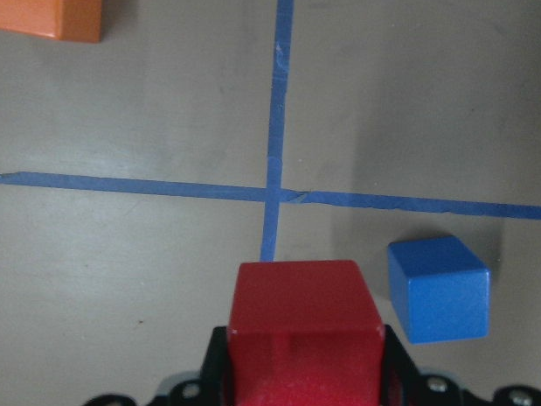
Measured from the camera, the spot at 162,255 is 29.6 cm away.
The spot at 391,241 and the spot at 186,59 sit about 18.5 cm from each other.
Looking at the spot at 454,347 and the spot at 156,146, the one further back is the spot at 454,347.
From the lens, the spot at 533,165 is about 27.0 cm away.
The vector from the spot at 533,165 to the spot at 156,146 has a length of 25.2 cm.
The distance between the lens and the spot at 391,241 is 28.9 cm.
